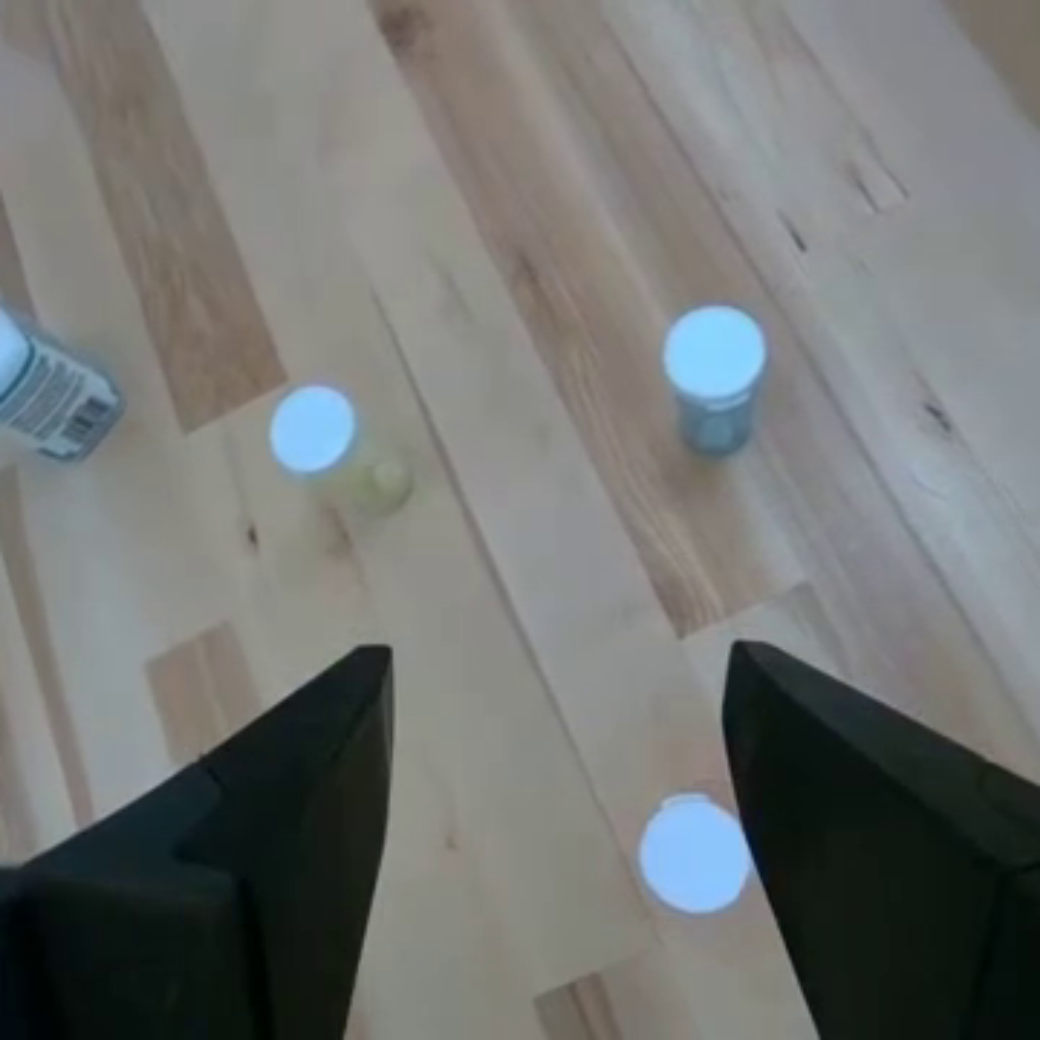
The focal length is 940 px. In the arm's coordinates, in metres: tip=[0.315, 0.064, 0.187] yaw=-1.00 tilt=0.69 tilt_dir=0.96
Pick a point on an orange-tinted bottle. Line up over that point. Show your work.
Orange-tinted bottle: pixel (697, 856)
Going straight down, the gripper lands at: (700, 747)
Error right in the image ≈ 0.002 m
Error up in the image ≈ -0.028 m
Image right, in the arm's axes = (cos(yaw), sin(yaw)) = (cos(-1.00), sin(-1.00)) = (0.540, -0.841)
Image up, in the arm's axes = (-sin(yaw), cos(yaw)) = (0.841, 0.540)
Move = error right * image right + error up * image up = 0.002 * (0.540, -0.841) + (-0.028) * (0.841, 0.540) = (-0.022, -0.017) m
Goal = tip + move = (0.315, 0.064) + (-0.022, -0.017) = (0.293, 0.047) m
Distance to move = sqrt((-0.022)^2 + (-0.017)^2) = 0.028 m
Lined up to begin with (within 0.02 m)? 0.028 >= 0.02, so no
